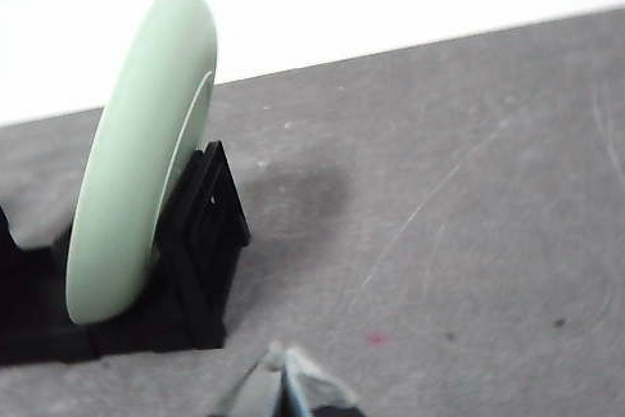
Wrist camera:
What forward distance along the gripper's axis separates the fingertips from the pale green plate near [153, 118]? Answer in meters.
The pale green plate near [153, 118] is 0.143 meters ahead.

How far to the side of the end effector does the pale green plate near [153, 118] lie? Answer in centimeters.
Just about 5.7 centimeters to the left.

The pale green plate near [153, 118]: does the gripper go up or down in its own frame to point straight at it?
To aim directly at the pale green plate near [153, 118], the end effector must shift, in its own frame, up.

